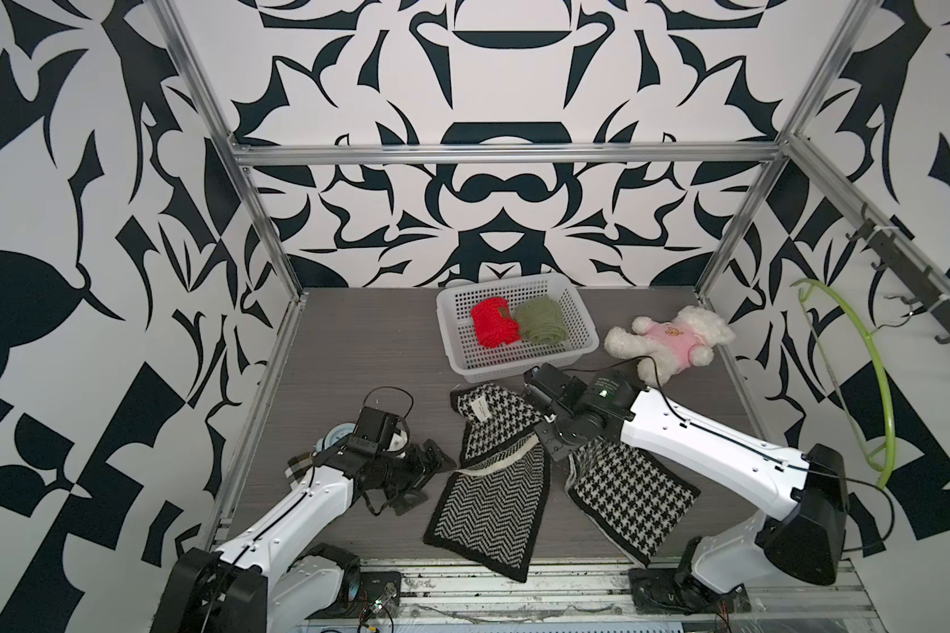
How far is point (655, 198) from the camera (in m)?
1.055
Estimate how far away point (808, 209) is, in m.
0.880
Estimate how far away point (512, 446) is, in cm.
81.3
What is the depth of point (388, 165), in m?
0.977
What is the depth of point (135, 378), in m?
0.702
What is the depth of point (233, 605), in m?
0.401
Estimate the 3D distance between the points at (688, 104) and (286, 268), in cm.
103.7
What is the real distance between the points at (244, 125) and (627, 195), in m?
0.866
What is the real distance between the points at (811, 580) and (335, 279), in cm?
116.3
